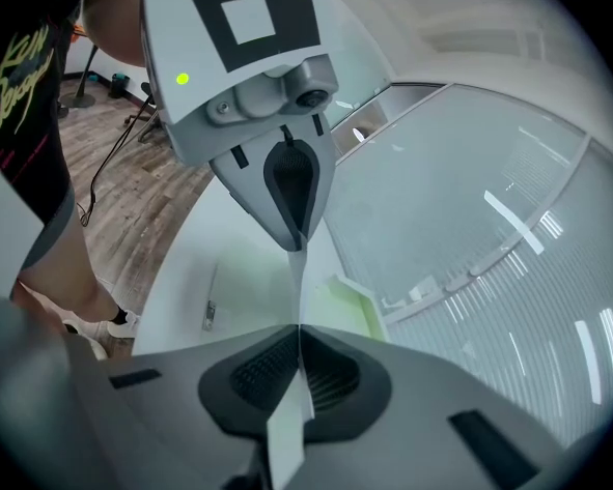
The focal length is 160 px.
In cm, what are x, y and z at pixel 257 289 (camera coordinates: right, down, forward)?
(-7.5, 6.9, 22.9)

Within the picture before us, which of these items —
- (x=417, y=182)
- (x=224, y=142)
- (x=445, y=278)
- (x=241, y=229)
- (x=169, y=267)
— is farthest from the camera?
(x=417, y=182)

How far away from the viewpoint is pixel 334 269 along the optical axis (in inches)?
22.24

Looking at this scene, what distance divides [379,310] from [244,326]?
1.407 feet

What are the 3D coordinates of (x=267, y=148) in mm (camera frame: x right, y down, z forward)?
(-26, -64, 93)

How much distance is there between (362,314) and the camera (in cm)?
46.0

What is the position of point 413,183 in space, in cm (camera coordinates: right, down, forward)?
(49.6, -28.5, 62.8)

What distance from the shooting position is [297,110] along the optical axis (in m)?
0.08

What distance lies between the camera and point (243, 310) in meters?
0.19

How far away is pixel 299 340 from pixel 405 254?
22.30 inches

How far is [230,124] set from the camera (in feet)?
0.23

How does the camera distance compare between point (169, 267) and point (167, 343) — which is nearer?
point (167, 343)

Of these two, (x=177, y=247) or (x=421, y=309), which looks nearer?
(x=177, y=247)

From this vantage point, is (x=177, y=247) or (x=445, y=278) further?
(x=445, y=278)

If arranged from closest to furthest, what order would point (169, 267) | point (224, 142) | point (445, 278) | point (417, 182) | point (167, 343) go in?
point (224, 142)
point (167, 343)
point (169, 267)
point (445, 278)
point (417, 182)

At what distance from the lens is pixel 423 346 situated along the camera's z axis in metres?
0.35

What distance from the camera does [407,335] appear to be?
1.305 feet

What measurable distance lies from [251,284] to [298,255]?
4.53 inches

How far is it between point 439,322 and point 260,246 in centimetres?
53.8

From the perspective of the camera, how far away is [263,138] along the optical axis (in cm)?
8.8

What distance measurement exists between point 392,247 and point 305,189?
0.55m

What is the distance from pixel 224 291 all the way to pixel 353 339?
17.2 cm

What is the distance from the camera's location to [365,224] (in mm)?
691
